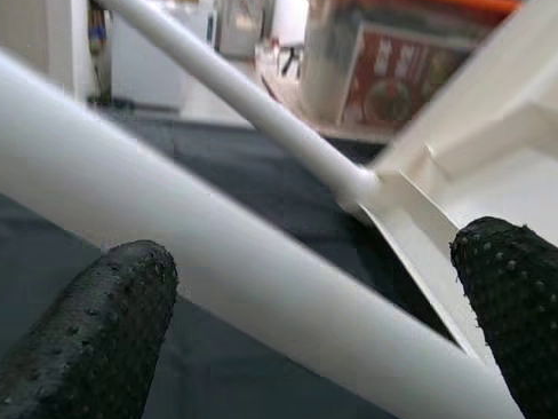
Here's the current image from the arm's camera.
farther from viewpoint the point at (313, 28) vs the point at (70, 313): the point at (313, 28)
range to the point at (305, 103): 98 centimetres
sensor-to-point at (351, 129) distance: 92 centimetres
the point at (425, 40) range from camera: 85 centimetres
est. distance the point at (351, 129) to the point at (313, 28): 22 centimetres
the point at (117, 418) z distance from camera: 7 centimetres
the point at (507, 307) depth: 8 centimetres
the point at (425, 40) to the point at (305, 103) dist: 27 centimetres
